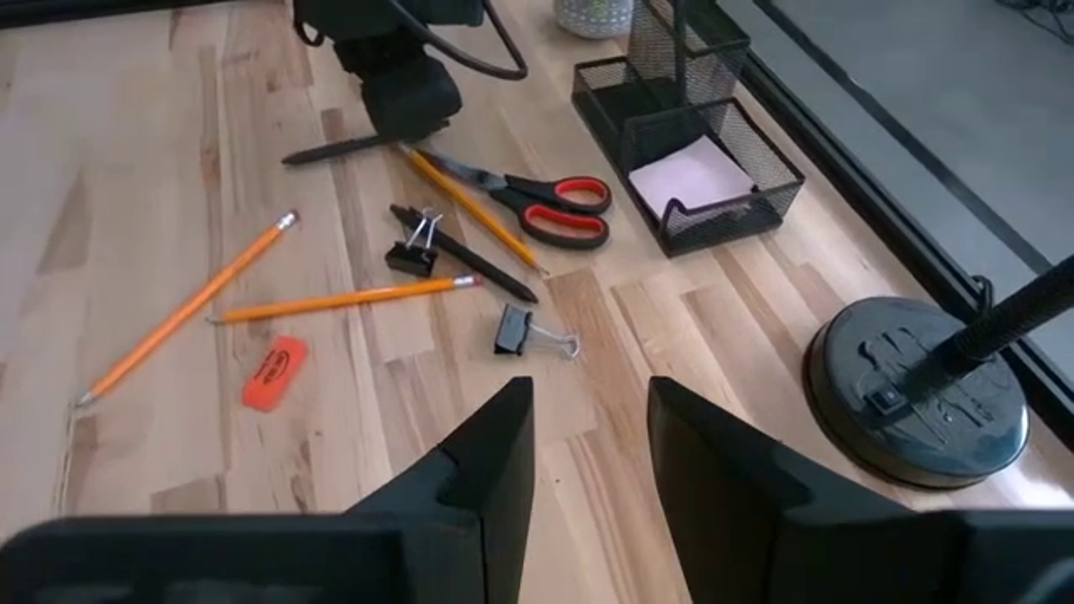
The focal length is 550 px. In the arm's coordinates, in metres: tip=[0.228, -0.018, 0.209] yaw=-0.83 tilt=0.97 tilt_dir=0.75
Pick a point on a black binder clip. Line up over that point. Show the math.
Black binder clip: pixel (411, 259)
Going straight down, the gripper lands at: (568, 575)
Error right in the picture ≈ -0.111 m
Error up in the picture ≈ 0.203 m
Picture right, in the arm's axes = (cos(yaw), sin(yaw)) = (cos(-0.83), sin(-0.83)) = (0.675, -0.738)
Picture up, in the arm's axes = (-sin(yaw), cos(yaw)) = (0.738, 0.675)
Move = error right × picture right + error up × picture up = -0.111 × (0.675, -0.738) + 0.203 × (0.738, 0.675) = (0.075, 0.219) m
New position = tip + move = (0.228, -0.018) + (0.075, 0.219) = (0.303, 0.201) m
Length of the move = √(0.075² + 0.219²) = 0.231 m
Lined up before the move (within 0.02 m)? 0.231 ≥ 0.02, so no
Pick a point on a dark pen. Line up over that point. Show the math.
Dark pen: pixel (408, 215)
Going straight down, the gripper lands at: (568, 575)
Error right in the picture ≈ -0.121 m
Error up in the picture ≈ 0.247 m
Picture right, in the arm's axes = (cos(yaw), sin(yaw)) = (cos(-0.83), sin(-0.83)) = (0.675, -0.738)
Picture up, in the arm's axes = (-sin(yaw), cos(yaw)) = (0.738, 0.675)
Move = error right × picture right + error up × picture up = -0.121 × (0.675, -0.738) + 0.247 × (0.738, 0.675) = (0.101, 0.256) m
New position = tip + move = (0.228, -0.018) + (0.101, 0.256) = (0.329, 0.238) m
Length of the move = √(0.101² + 0.256²) = 0.275 m
Lined up before the move (within 0.02 m)? 0.275 ≥ 0.02, so no
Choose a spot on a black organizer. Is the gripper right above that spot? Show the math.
Black organizer: pixel (650, 94)
Going straight down, the gripper lands at: (568, 575)
Error right in the picture ≈ 0.078 m
Error up in the picture ≈ 0.381 m
Picture right, in the arm's axes = (cos(yaw), sin(yaw)) = (cos(-0.83), sin(-0.83)) = (0.675, -0.738)
Picture up, in the arm's axes = (-sin(yaw), cos(yaw)) = (0.738, 0.675)
Move = error right × picture right + error up × picture up = 0.078 × (0.675, -0.738) + 0.381 × (0.738, 0.675) = (0.334, 0.200) m
New position = tip + move = (0.228, -0.018) + (0.334, 0.200) = (0.562, 0.182) m
Length of the move = √(0.334² + 0.200²) = 0.389 m
Lined up (within 0.02 m)? 0.389 ≥ 0.02, so no
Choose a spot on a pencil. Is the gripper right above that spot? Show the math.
Pencil: pixel (274, 232)
Going straight down, the gripper lands at: (568, 575)
Error right in the picture ≈ -0.218 m
Error up in the picture ≈ 0.228 m
Picture right, in the arm's axes = (cos(yaw), sin(yaw)) = (cos(-0.83), sin(-0.83)) = (0.675, -0.738)
Picture up, in the arm's axes = (-sin(yaw), cos(yaw)) = (0.738, 0.675)
Move = error right × picture right + error up × picture up = -0.218 × (0.675, -0.738) + 0.228 × (0.738, 0.675) = (0.021, 0.315) m
New position = tip + move = (0.228, -0.018) + (0.021, 0.315) = (0.249, 0.297) m
Length of the move = √(0.021² + 0.315²) = 0.316 m
Lined up (within 0.02 m)? 0.316 ≥ 0.02, so no
